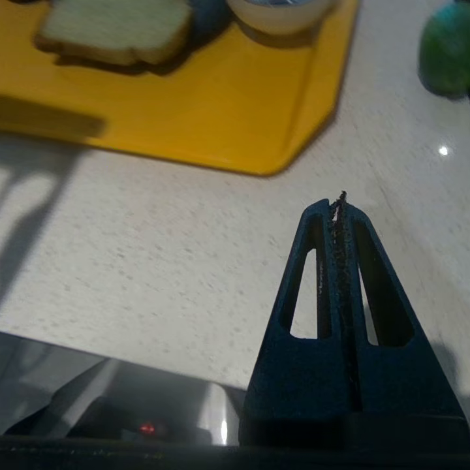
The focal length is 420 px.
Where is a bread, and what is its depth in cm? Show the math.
Position in the image: (111, 31)
Opposite edges: (37, 32), (188, 32)
Size in pixels = 188 - 37 = 151 px
Actual size: about 14.1 cm
Depth = focal length * actual size / size in pixels = 420 * 14.1 / 151 = 39.2 cm
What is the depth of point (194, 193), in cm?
36.2
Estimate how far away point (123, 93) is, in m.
0.403
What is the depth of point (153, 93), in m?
0.402
